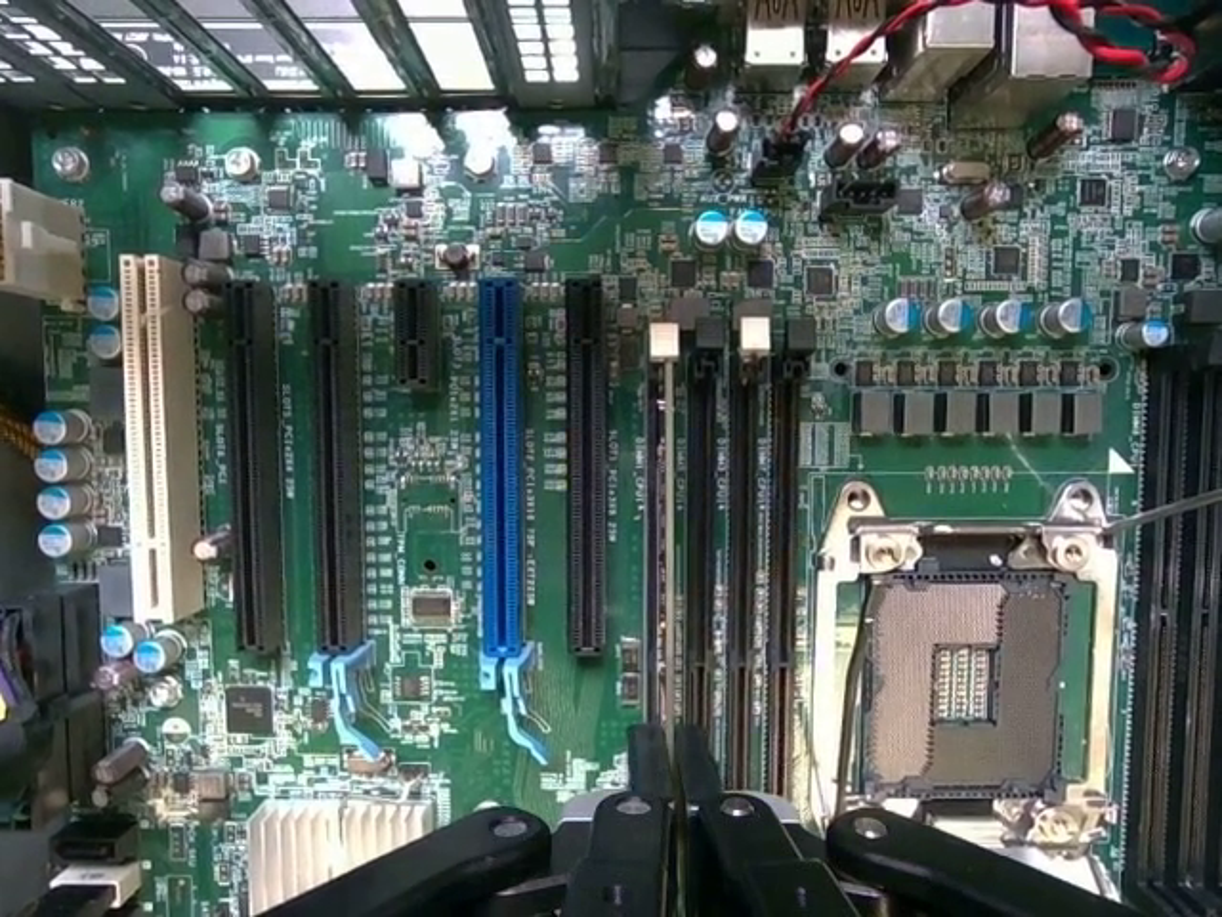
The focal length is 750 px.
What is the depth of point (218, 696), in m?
0.192
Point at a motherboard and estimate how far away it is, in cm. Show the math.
Pixel: (489, 440)
Edges: (45, 517), (1141, 479)
Size in pixels = sqrt((1141 - 45)^2 + (517 - 479)^2) = 1097 px
True size: about 27.1 cm
Distance = focal length * true size / size in pixels = 750 * 27.1 / 1097 = 18.5 cm
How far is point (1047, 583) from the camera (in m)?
0.187
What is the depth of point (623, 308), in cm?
18.5
